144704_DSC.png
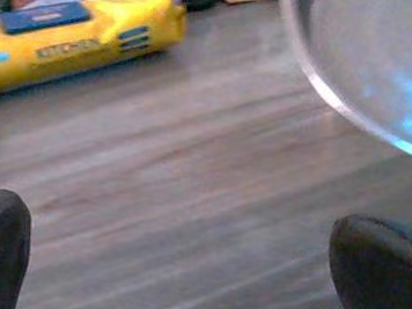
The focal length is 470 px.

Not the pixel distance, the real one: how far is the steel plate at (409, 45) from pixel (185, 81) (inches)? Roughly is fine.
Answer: 9 inches
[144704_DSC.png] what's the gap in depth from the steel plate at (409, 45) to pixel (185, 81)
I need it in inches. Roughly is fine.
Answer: 8 inches
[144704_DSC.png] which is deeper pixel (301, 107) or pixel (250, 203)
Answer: pixel (301, 107)
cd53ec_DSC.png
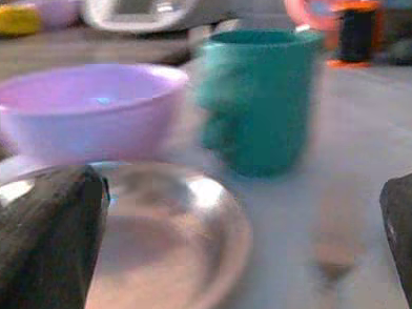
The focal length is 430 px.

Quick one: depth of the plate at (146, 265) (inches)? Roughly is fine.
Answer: 8 inches
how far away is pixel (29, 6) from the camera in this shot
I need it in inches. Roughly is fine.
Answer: 41 inches
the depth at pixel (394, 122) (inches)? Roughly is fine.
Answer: 16 inches
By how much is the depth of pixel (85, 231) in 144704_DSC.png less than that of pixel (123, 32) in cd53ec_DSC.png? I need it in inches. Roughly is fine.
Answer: 26 inches
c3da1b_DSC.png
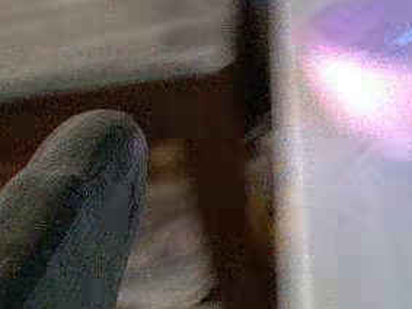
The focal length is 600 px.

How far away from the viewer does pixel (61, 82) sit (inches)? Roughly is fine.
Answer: 20 inches
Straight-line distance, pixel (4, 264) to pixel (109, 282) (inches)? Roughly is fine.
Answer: 1 inch
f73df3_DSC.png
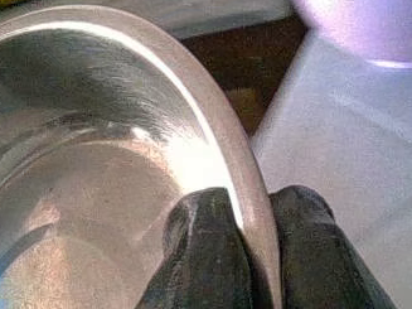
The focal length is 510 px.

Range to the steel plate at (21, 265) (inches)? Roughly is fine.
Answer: 6 inches
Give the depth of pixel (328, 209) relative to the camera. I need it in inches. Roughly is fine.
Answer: 3 inches
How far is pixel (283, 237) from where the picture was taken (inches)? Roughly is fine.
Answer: 3 inches
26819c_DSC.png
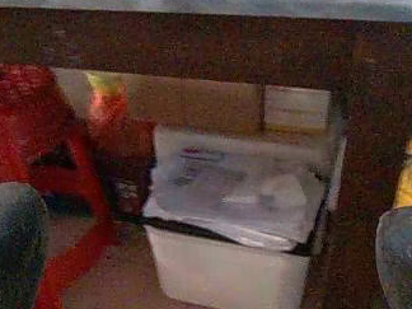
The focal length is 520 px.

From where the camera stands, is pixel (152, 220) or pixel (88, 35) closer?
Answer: pixel (88, 35)
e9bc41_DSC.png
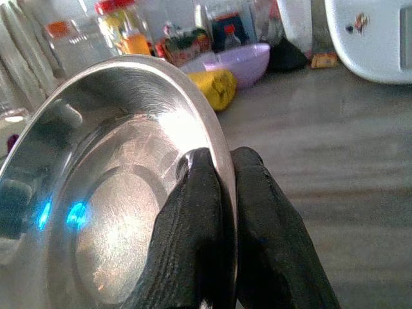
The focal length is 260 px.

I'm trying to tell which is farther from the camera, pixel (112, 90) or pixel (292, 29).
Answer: pixel (292, 29)
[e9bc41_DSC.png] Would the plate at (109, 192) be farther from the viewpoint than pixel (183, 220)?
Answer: yes
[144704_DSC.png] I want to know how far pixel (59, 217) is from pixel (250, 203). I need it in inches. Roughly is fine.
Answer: 4 inches
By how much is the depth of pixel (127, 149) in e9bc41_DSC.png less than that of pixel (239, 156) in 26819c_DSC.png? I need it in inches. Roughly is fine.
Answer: 36 inches
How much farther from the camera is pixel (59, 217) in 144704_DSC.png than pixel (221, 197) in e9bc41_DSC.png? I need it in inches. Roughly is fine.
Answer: 7 inches
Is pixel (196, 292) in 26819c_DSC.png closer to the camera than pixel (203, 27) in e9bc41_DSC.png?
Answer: no
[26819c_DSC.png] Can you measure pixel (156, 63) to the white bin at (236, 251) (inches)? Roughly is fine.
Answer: 19 inches
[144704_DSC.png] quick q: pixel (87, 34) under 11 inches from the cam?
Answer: no
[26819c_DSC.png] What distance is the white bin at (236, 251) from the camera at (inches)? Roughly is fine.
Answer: 36 inches
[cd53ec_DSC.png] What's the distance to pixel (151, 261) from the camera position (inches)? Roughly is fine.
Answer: 8 inches
